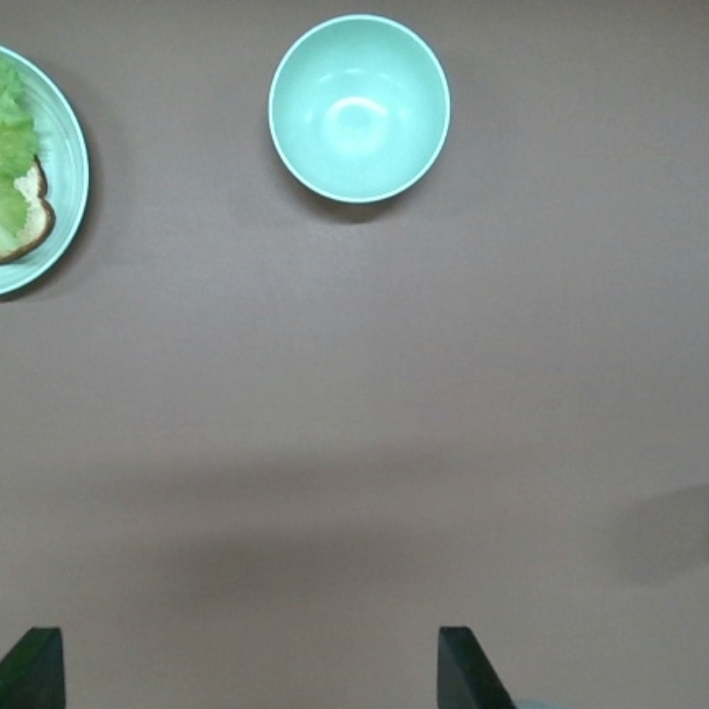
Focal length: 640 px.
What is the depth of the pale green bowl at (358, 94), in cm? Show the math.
Actual span ≈ 13.6 cm
Opposite edges: (269, 109), (448, 109)
Apparent span = 448 - 269 = 179 px
Depth = focal length · actual span / apparent span = 640 · 13.6 / 179 = 48.6 cm
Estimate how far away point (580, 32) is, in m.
0.518
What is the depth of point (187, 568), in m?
0.565
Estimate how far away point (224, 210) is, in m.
0.530
